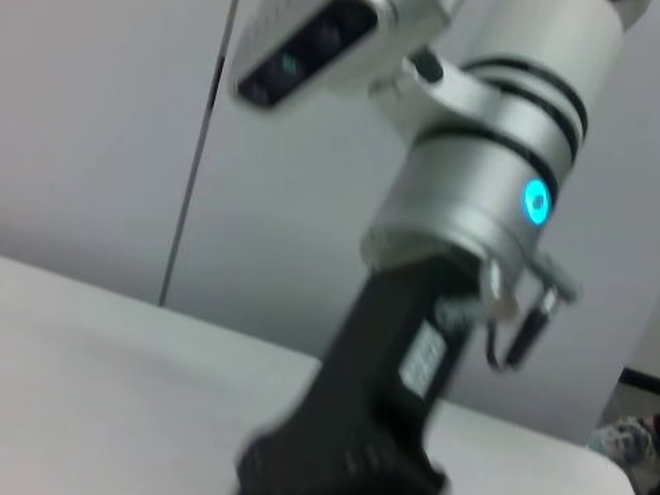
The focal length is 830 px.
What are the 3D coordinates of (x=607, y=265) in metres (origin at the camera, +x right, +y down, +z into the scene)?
(0.215, 0.014, 0.665)

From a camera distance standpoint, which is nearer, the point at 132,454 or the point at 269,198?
the point at 132,454

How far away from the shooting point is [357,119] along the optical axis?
2.128ft

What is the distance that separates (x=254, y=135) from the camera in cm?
66.7

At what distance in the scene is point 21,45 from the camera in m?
0.668

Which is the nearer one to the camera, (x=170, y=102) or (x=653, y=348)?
(x=170, y=102)

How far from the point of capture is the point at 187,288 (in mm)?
722

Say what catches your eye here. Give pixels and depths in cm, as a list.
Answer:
- grey wall (66, 98): 67.8 cm

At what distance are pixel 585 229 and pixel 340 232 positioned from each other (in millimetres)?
188

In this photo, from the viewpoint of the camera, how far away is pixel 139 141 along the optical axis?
683 millimetres

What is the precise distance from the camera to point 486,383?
0.710 metres

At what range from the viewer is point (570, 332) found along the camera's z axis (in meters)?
0.688

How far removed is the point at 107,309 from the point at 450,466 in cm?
28.7

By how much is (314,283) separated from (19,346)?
0.800ft

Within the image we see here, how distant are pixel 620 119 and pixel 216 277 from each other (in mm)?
342

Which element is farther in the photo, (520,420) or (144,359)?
(520,420)

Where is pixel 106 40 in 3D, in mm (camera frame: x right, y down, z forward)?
(-176, -163, 659)

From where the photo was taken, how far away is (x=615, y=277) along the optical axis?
2.194ft
